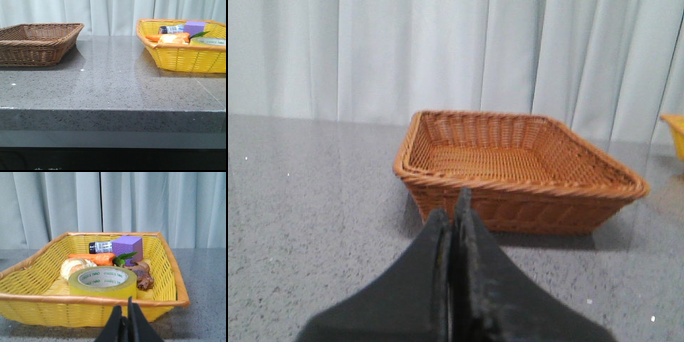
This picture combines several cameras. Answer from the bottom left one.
In the photo, does the yellow basket at (38, 310) appear to the left of the hand?
Answer:
yes
If the end effector travels 7 cm straight along where it's pointed, does it stop short of the yellow basket at (38, 310)?
Answer:
yes
